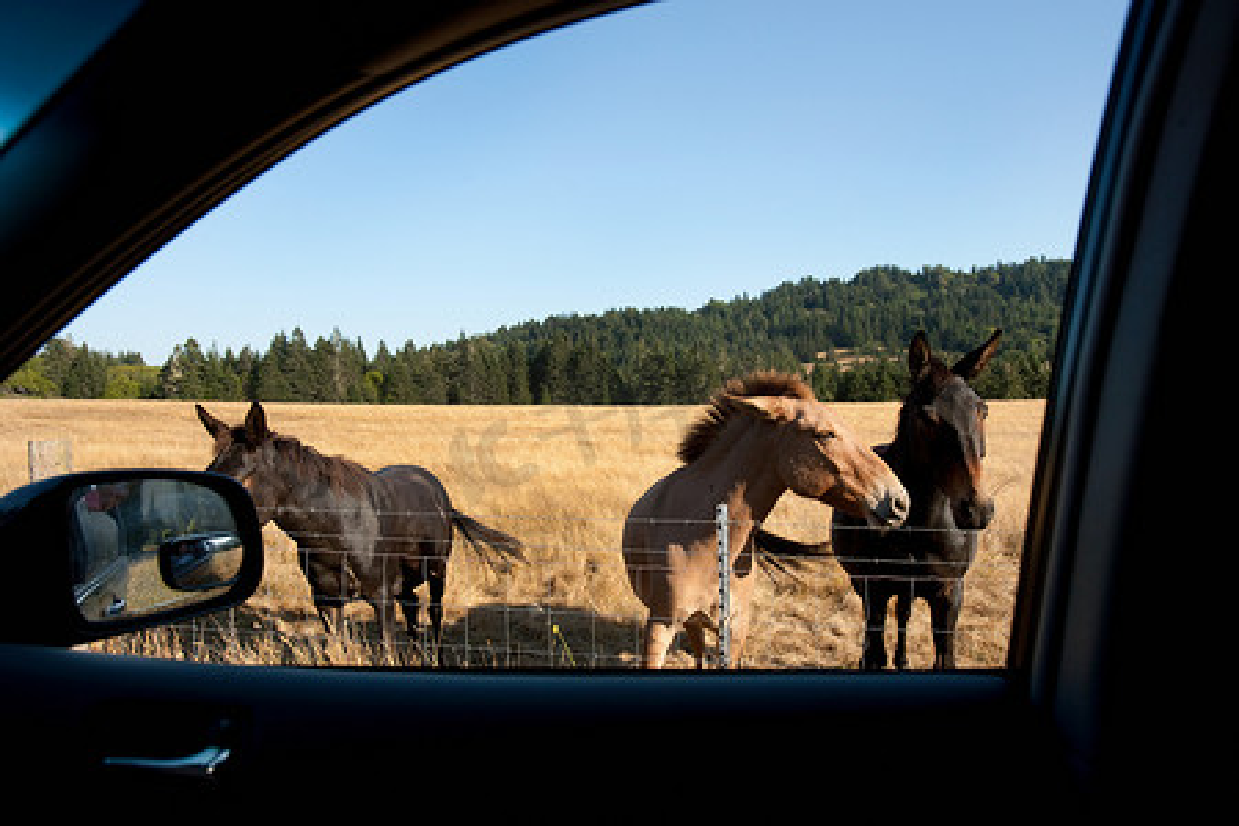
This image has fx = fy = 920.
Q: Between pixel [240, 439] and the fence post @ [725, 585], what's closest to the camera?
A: fence post @ [725, 585]
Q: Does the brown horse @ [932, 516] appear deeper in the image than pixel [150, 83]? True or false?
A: true
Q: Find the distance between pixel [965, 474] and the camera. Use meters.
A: 4.397
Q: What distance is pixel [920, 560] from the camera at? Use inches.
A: 184.1
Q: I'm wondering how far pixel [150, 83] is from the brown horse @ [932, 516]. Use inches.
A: 157.8
